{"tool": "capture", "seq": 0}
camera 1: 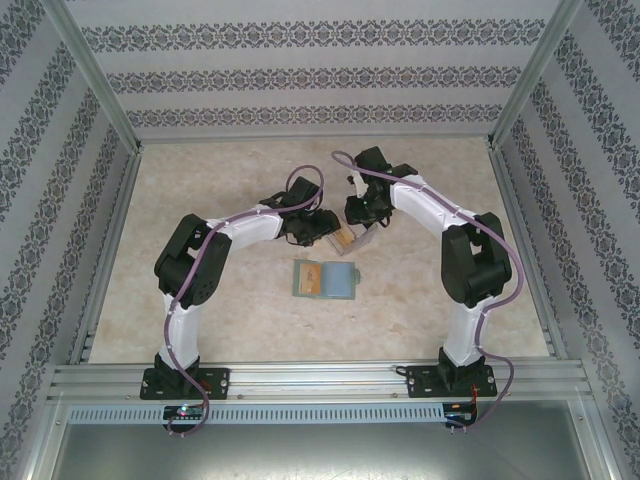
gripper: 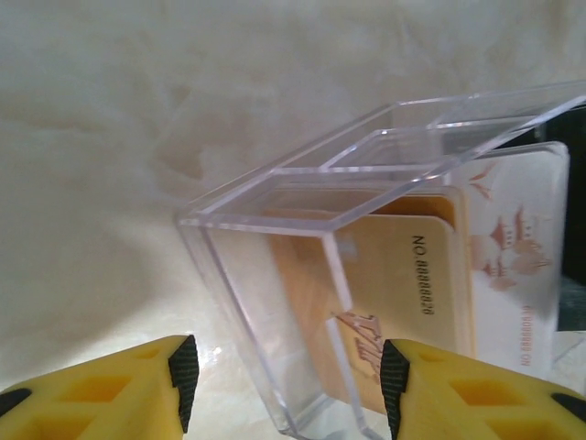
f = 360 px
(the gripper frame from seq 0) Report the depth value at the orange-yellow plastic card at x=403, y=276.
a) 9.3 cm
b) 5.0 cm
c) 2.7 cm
a

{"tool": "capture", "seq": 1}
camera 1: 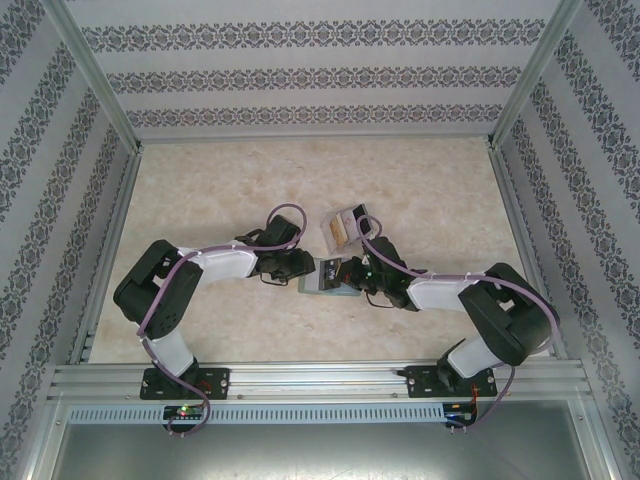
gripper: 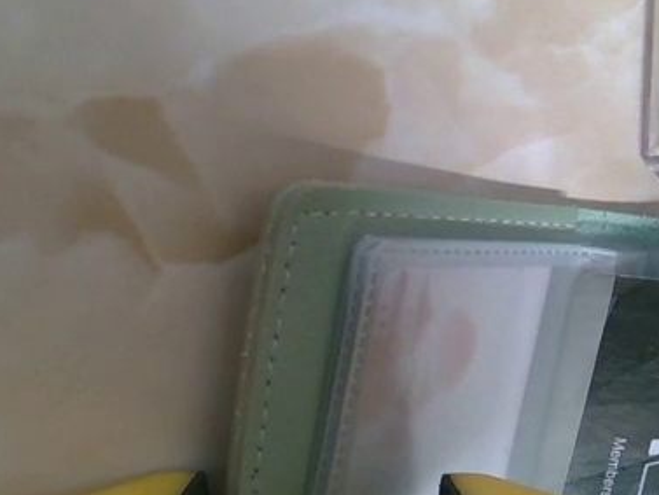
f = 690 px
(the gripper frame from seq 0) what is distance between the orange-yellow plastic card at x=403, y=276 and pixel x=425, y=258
0.9 cm

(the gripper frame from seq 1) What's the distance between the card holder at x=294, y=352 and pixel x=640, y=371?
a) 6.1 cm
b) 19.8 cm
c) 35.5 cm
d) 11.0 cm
a

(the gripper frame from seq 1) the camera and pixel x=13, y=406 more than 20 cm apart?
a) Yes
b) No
b

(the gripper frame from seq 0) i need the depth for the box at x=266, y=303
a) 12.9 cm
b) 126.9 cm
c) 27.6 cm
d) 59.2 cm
a

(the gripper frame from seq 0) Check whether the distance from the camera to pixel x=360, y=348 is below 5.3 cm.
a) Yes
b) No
b

